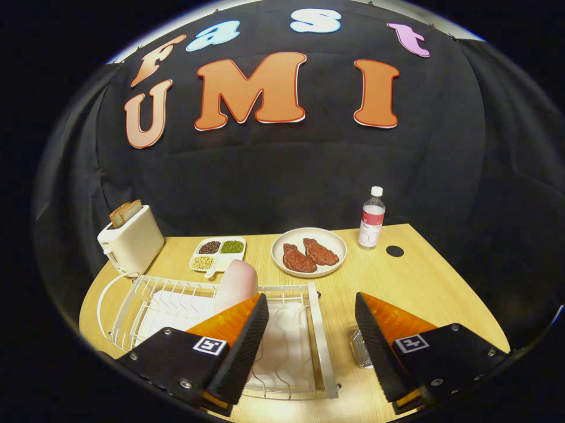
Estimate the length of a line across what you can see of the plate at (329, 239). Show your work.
True span ≈ 19.5 cm
Opposite edges: (271, 252), (346, 252)
Apparent span = 346 - 271 = 75 px
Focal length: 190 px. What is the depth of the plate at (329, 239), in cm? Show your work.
Depth = focal length * true span / apparent span = 190 * 19.5 / 75 = 49.4 cm
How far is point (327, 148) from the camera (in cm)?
54.2
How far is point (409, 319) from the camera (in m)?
0.089
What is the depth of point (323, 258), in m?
0.465
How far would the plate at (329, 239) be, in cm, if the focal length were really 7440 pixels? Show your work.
Depth = focal length * true span / apparent span = 7440 * 19.5 / 75 = 1934.4 cm
